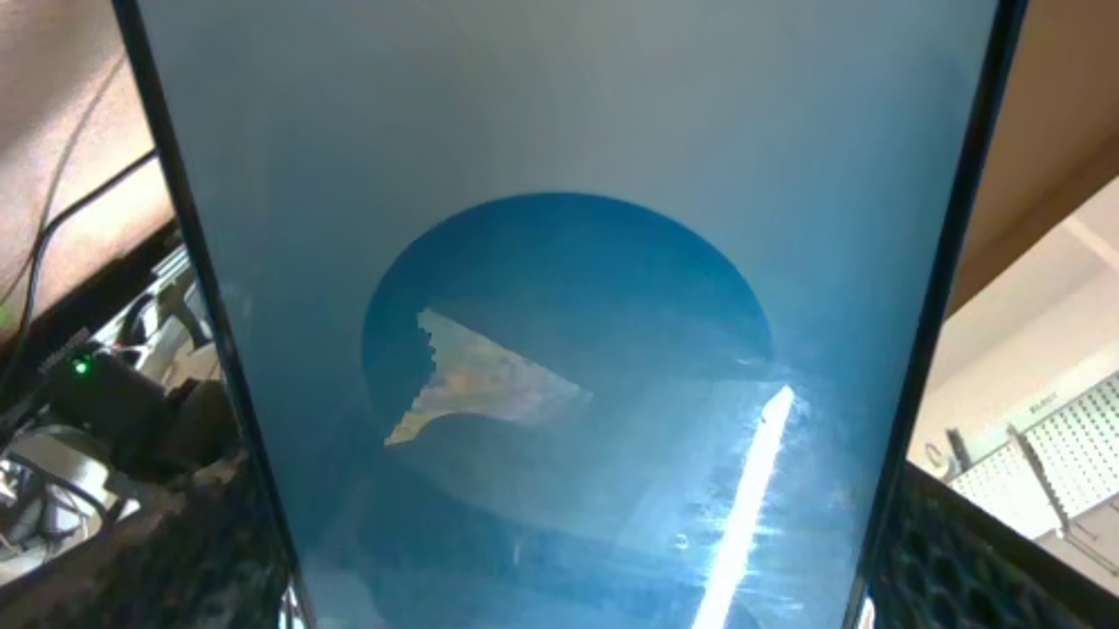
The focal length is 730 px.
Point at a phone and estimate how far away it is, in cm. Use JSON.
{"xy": [571, 99], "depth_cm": 6.7}
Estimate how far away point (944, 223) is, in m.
0.071
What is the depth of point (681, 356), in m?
0.079
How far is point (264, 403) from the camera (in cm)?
8.3
